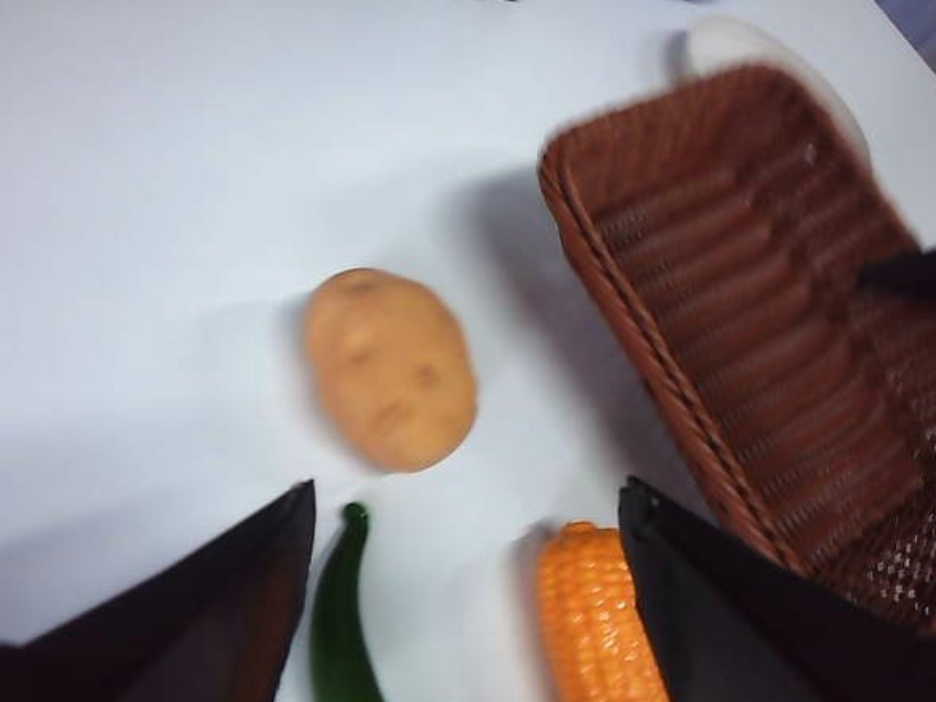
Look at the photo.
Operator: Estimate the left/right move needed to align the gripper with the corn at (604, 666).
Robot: right: 5.1 cm
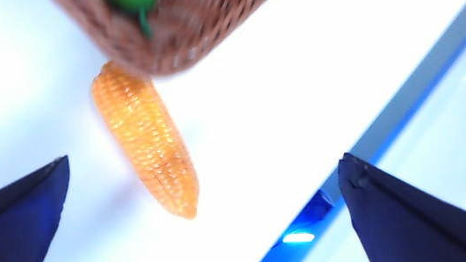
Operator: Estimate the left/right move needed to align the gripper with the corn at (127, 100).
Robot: left: 5.4 cm
